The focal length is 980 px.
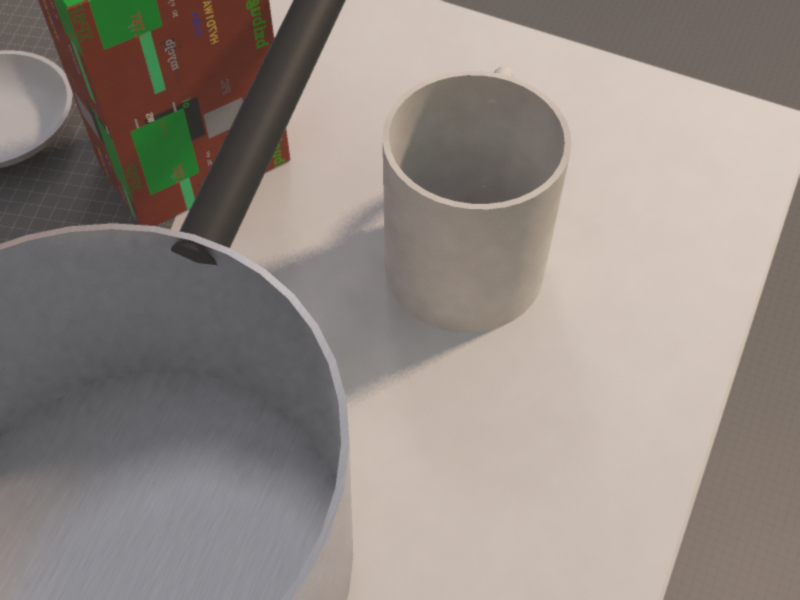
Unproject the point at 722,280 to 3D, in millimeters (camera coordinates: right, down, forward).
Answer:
(175, -11, 529)

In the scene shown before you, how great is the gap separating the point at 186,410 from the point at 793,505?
950mm

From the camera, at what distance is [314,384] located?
0.41 m

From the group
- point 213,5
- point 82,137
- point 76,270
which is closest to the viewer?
point 76,270

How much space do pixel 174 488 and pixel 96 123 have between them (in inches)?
7.59

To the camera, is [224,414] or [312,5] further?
[224,414]

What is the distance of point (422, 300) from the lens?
49.7 centimetres

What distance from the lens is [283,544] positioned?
44.1cm

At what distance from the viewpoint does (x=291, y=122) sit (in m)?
0.59

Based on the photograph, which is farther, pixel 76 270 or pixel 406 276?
pixel 406 276

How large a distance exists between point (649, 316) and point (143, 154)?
277mm

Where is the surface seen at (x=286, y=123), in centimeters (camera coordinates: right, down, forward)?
(-5.0, -7.8, 43.3)

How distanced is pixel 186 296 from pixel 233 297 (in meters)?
0.03

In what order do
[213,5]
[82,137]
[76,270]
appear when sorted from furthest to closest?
1. [82,137]
2. [213,5]
3. [76,270]

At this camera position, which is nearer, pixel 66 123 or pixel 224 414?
pixel 224 414

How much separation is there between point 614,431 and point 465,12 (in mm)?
315

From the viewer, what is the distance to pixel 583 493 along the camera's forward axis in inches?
18.09

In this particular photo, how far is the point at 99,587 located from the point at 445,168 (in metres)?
0.27

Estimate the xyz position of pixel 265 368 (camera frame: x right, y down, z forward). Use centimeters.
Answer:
(-6.3, 3.2, 45.4)

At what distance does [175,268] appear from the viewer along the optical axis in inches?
16.45

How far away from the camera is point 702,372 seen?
49.6cm

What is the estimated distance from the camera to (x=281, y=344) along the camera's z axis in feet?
1.38

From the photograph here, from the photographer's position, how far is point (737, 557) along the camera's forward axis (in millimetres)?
1161
